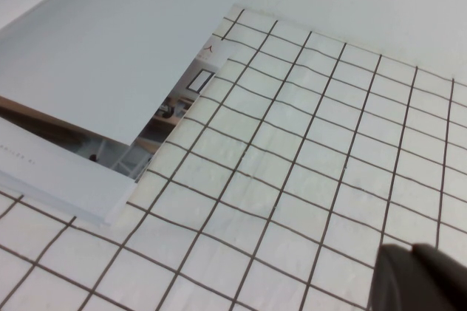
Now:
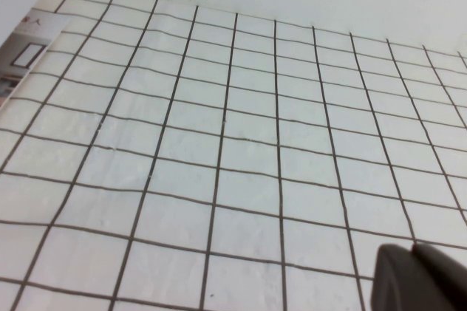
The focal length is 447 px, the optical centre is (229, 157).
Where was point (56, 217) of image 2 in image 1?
[203, 226]
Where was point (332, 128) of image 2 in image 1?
[444, 194]
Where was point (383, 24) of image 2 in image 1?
out of view
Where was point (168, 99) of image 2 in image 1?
[301, 137]
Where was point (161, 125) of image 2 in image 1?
[291, 162]
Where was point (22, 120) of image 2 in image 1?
[189, 138]
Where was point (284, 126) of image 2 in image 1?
[398, 182]
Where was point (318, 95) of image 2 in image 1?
[439, 156]
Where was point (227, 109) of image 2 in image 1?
[350, 156]
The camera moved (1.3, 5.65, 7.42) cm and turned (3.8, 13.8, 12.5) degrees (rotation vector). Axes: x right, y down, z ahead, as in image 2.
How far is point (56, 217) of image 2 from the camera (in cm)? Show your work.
Match in image 1: (203, 226)
Lens distortion: small
Corrected for the turn = (203, 226) rotated by (-3.8, -13.8, -12.5) degrees = (111, 276)
Parallax in y = 276 - 217 = 59 px
Pixels from centre = 276 - 157 = 119 px
Depth = (focal length * move down - pixels from centre * move ahead) / parallax = (447 * 5.65 - 119 * 7.42) / 59 = (2525.55 - 882.98) / 59 = 1642.57 / 59 = 27.8 cm
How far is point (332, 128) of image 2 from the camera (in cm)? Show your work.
Match in image 1: (444, 194)
Lens distortion: small
Corrected for the turn = (444, 194) rotated by (-3.8, -13.8, -12.5) degrees = (330, 187)
Parallax in y = 187 - 128 = 59 px
Pixels from centre = 187 - 157 = 30 px
Depth = (focal length * move down - pixels from centre * move ahead) / parallax = (447 * 5.65 - 30 * 7.42) / 59 = (2525.55 - 222.6) / 59 = 2302.95 / 59 = 39.0 cm
